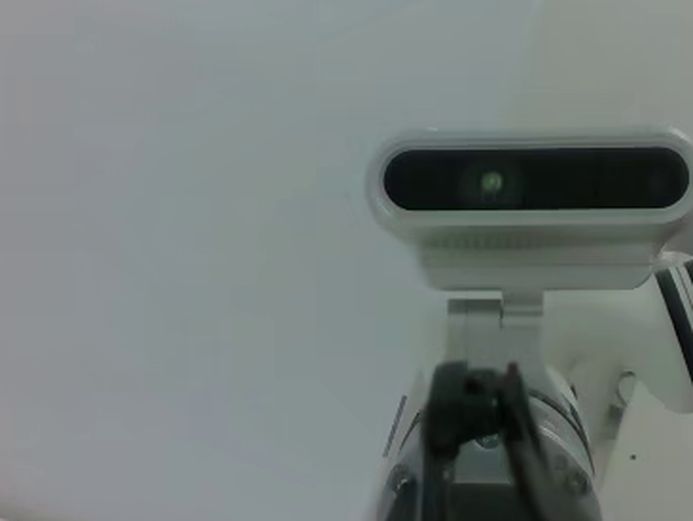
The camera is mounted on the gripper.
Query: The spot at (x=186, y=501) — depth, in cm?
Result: 75.8 centimeters
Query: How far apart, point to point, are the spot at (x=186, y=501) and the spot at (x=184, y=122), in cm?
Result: 24.6 centimeters
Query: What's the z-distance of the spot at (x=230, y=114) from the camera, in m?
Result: 0.753 meters
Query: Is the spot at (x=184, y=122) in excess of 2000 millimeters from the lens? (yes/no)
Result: no
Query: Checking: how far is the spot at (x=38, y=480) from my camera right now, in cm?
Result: 75.9 centimeters
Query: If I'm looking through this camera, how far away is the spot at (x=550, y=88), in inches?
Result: 69.0 inches
